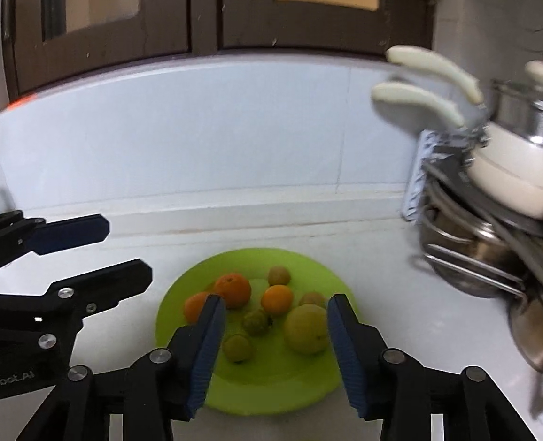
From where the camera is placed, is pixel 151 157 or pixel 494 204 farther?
pixel 151 157

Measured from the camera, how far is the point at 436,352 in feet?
0.851

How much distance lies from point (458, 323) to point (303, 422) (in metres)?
0.225

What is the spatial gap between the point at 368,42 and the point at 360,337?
1.453 ft

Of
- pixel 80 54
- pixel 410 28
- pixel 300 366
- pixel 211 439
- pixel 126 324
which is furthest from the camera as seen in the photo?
pixel 410 28

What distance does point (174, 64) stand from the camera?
13.28 inches

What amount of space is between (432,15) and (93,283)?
1.849 feet

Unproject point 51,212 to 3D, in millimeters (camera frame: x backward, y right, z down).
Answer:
(-395, -381, -14)

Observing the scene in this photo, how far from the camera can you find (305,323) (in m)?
0.252

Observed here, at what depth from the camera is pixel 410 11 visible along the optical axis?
34.1 centimetres

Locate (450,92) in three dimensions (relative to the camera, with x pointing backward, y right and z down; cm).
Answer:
(-36.1, 28.2, -20.5)

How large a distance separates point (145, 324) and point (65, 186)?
0.270 metres

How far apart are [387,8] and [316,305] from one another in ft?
1.471

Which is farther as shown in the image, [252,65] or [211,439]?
[252,65]

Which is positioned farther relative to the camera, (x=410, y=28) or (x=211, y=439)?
(x=410, y=28)

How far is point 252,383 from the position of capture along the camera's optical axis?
239 mm

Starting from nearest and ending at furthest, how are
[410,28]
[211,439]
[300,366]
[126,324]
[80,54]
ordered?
[211,439]
[300,366]
[126,324]
[80,54]
[410,28]

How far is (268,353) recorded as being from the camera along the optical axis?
26.9 centimetres

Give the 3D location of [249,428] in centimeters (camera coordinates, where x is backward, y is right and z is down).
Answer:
(-20.6, -2.0, 18.2)

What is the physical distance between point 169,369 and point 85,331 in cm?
29.9

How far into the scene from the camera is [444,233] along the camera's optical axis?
0.297 m

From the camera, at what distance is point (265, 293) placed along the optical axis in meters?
0.303

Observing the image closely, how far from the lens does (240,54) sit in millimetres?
365
